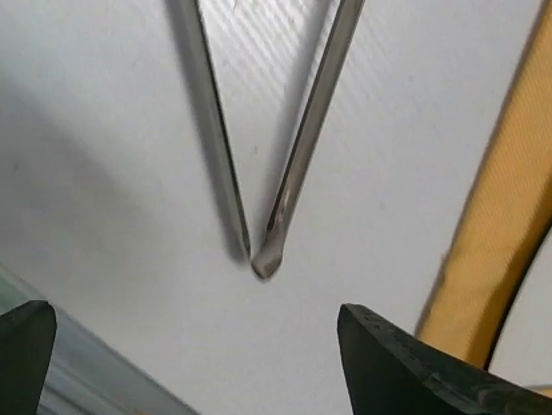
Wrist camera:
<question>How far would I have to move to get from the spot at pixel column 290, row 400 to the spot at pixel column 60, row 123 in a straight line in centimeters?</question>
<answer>24.0cm</answer>
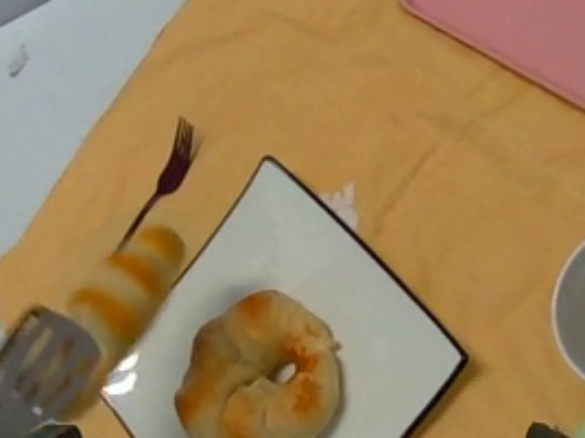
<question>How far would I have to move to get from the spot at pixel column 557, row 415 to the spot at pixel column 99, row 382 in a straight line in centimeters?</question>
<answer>25.6cm</answer>
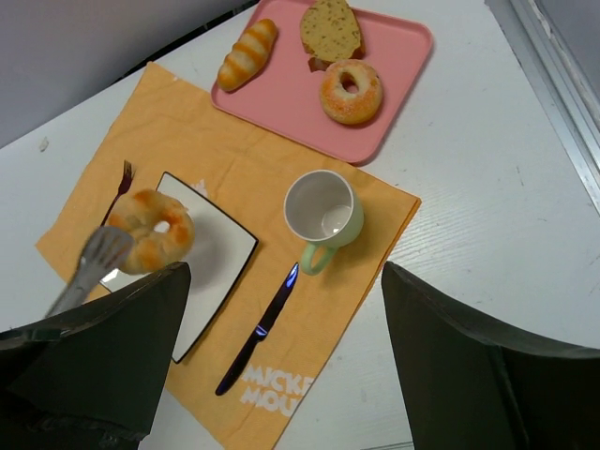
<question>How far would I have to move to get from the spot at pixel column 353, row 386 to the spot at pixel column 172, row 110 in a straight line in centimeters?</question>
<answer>53.5cm</answer>
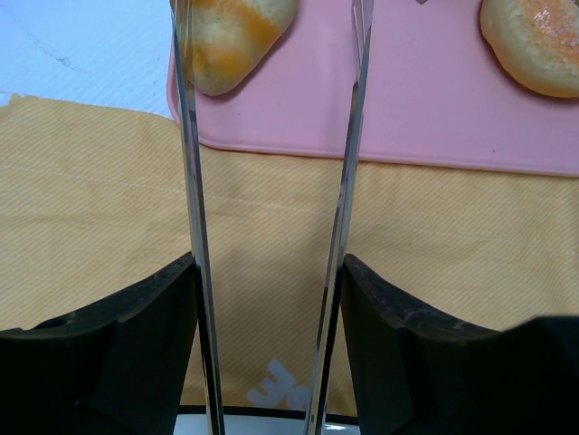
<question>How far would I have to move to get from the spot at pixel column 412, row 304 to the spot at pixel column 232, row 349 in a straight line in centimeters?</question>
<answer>12.6cm</answer>
